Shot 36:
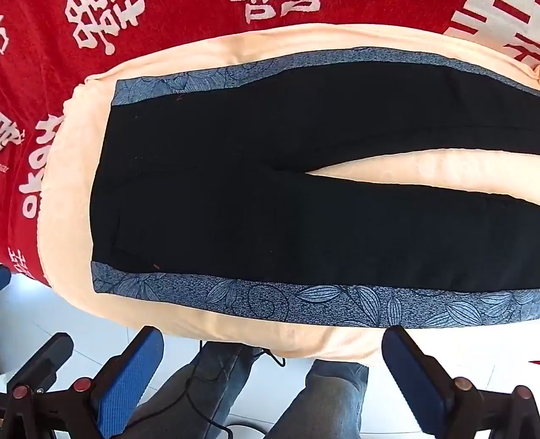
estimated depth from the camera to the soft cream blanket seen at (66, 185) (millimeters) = 460
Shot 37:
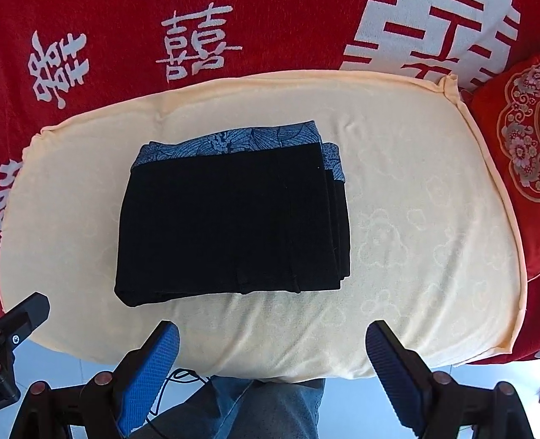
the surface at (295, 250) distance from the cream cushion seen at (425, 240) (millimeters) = 198
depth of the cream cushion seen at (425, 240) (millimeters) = 316
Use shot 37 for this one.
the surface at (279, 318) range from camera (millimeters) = 316
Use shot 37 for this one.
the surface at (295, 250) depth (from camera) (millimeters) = 260
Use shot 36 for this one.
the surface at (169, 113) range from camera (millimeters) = 360
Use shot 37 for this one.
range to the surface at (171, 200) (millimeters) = 299
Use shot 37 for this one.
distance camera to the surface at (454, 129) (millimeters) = 373
